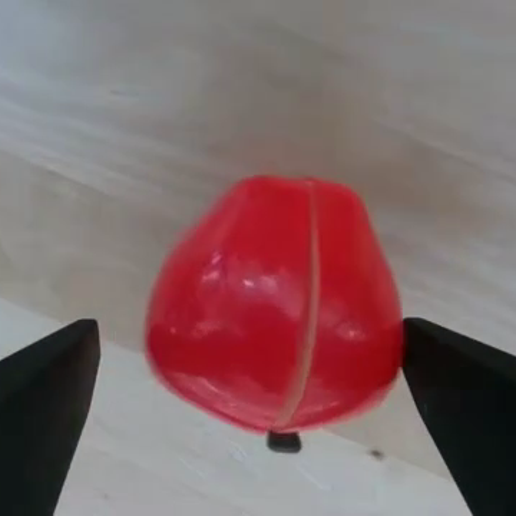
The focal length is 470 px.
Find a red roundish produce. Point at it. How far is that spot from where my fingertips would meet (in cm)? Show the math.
Where the fingertips would meet: at (254, 343), depth ≈ 11.0 cm
Red roundish produce: at (273, 323), depth ≈ 9.1 cm
Ahead = object depth − fingertip depth = 9.1 − 11.0 = -1.9 cm
Right of the fingertips ≈ 0.2 cm
Down from the fingertips ≈ -0.7 cm
Total distance = √(ahead² + right² + down²) = √((-1.9)² + 0.2² + (-0.7)²) = 2.0 cm
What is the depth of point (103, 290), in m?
0.146
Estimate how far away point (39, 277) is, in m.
0.148
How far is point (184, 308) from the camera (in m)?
0.096
